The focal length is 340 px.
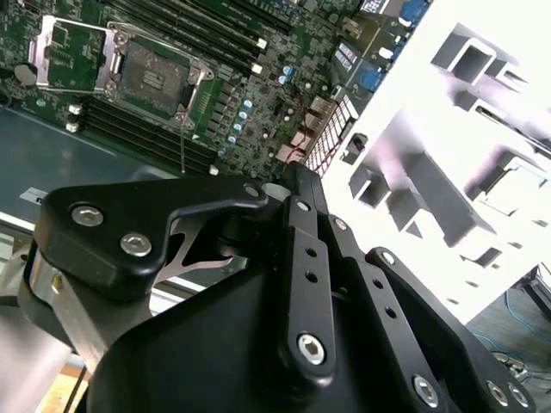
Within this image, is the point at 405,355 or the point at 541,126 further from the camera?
the point at 541,126

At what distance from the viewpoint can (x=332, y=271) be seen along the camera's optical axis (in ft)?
0.35

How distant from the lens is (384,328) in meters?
0.08

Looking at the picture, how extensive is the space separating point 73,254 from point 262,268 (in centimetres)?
4.3

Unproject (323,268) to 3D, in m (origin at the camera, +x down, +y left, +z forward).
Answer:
(0.016, -0.013, 0.089)

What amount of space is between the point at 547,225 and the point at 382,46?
37.5 centimetres

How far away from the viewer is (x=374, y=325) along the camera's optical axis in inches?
3.07

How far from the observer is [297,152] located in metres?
0.33

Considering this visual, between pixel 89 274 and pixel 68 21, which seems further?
pixel 68 21

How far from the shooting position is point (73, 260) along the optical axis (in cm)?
6.9

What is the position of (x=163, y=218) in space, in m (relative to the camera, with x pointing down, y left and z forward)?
(0.003, 0.027, 0.083)

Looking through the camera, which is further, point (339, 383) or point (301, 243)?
point (301, 243)

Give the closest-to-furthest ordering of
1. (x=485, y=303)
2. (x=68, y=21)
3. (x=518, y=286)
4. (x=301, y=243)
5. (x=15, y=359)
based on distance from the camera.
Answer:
(x=301, y=243) < (x=68, y=21) < (x=15, y=359) < (x=485, y=303) < (x=518, y=286)

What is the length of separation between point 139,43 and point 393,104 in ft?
0.80

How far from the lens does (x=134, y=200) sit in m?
0.09

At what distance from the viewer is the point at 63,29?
30.9cm

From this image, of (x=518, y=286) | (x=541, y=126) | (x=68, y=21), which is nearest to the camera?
(x=68, y=21)

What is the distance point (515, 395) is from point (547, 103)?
1.214 feet

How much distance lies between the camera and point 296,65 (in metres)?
0.32

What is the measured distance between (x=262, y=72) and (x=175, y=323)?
297 mm

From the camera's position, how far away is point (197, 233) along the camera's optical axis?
0.10m

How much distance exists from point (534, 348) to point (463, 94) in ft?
6.65

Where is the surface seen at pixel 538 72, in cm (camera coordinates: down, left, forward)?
(-12.7, -25.4, 32.5)
